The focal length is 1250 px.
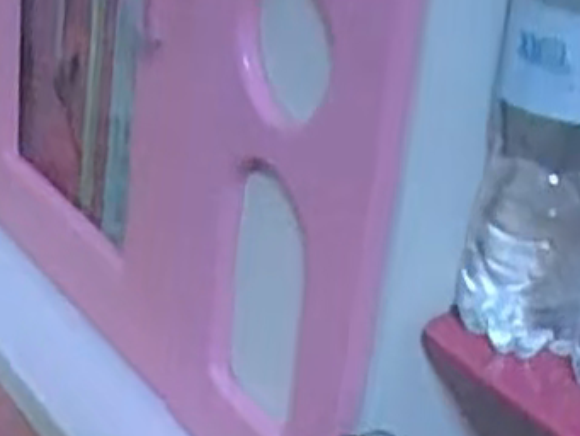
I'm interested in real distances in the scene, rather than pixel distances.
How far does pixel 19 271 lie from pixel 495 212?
1.446 feet

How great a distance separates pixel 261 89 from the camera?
0.723 metres

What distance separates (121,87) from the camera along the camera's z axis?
0.956 meters

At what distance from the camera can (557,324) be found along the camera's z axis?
54.4cm

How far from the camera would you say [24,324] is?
2.774ft

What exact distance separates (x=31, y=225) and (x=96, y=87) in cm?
11.9

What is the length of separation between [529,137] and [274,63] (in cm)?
23.8

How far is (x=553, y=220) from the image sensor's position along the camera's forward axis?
52.7cm

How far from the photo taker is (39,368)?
818 millimetres

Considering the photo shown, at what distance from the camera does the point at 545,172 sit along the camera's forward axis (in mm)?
526

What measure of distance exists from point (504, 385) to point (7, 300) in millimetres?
423

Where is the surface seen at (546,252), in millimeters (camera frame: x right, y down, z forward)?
(110, 15, 535)

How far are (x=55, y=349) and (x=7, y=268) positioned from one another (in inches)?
3.61

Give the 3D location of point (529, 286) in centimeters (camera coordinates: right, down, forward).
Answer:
(10.5, 3.0, 54.6)

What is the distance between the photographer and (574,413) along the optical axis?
54.1cm

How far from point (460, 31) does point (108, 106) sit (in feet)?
0.948

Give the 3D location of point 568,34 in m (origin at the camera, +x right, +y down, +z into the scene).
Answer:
(0.110, -0.072, 0.493)

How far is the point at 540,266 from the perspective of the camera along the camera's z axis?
0.538 metres
